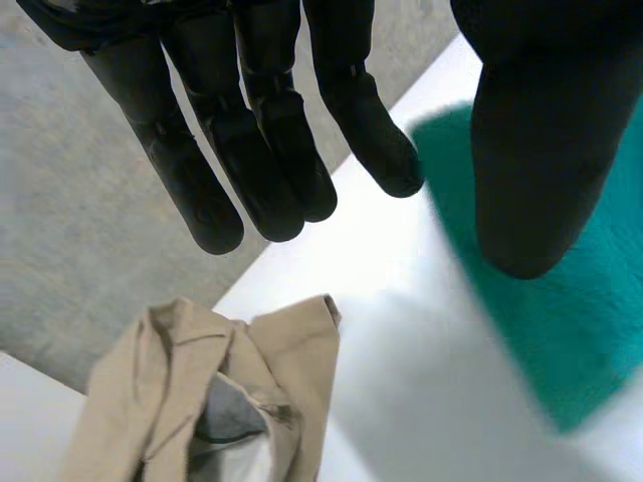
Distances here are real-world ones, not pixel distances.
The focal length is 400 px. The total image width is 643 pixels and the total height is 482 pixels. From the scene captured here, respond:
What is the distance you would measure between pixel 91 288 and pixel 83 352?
3.60 inches

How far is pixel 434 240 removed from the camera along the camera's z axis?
310mm

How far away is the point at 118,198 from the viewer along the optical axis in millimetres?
516

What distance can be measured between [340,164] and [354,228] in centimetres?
23.2

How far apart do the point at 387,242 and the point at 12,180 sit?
45.2 centimetres

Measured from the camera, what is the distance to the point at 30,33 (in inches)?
17.79

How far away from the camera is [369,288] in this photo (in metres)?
0.326

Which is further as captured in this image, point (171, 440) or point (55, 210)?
point (55, 210)

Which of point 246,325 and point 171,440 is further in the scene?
point 246,325

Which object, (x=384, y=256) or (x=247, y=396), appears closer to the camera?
(x=247, y=396)

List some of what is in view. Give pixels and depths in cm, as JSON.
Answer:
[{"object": "beige garment", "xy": [200, 391], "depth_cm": 28.8}]

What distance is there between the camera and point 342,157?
626 millimetres

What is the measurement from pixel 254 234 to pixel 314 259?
0.183 m

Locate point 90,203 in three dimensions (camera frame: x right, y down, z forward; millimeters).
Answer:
(-299, -53, 506)

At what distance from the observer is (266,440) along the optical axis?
26.4cm

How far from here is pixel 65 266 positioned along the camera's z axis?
50.8 centimetres

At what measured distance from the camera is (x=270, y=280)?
0.496 meters

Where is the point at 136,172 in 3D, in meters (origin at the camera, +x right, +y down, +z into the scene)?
(-0.246, -0.096, 0.519)
